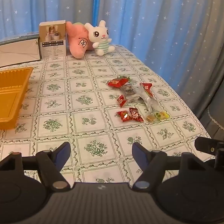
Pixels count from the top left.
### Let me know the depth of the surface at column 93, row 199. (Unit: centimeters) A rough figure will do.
about 5 cm

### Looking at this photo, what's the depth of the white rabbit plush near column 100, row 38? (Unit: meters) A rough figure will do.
about 0.64 m

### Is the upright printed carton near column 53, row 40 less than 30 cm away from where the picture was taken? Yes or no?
no

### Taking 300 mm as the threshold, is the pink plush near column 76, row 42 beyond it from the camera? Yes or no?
yes

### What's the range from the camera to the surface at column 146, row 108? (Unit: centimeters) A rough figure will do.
about 45 cm

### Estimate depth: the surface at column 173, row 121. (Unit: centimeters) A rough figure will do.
about 42 cm

